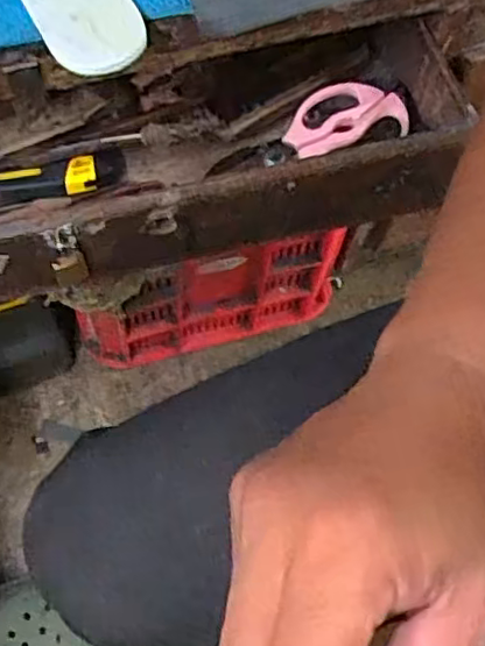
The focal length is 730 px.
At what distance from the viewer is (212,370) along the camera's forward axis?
1022 mm

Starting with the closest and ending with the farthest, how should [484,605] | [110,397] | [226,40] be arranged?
[484,605] < [226,40] < [110,397]

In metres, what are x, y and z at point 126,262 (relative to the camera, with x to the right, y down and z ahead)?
(-0.091, -0.047, 0.567)

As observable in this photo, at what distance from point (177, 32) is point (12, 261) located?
0.678ft

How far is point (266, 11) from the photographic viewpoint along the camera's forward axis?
0.533 meters

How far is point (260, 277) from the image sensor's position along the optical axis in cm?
91.8

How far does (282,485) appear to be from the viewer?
221 millimetres

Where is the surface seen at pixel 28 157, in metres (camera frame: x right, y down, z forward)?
(-0.176, -0.136, 0.587)

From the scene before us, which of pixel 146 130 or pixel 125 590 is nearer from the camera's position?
pixel 125 590

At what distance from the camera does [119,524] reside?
1.275 feet

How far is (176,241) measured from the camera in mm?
567

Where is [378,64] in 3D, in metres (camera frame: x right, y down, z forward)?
(0.121, -0.233, 0.673)

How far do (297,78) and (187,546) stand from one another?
1.452ft

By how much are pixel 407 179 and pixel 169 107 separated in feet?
0.670

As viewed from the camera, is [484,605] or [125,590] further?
[125,590]

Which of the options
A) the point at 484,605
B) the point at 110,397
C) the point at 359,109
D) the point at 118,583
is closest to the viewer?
the point at 484,605

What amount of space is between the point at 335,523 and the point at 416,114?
0.503 m

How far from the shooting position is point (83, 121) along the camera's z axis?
610 millimetres

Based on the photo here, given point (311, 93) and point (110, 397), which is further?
point (110, 397)

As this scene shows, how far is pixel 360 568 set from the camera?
202mm

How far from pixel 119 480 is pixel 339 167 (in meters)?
0.285

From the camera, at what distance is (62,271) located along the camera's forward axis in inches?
21.06

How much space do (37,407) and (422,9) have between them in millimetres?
652
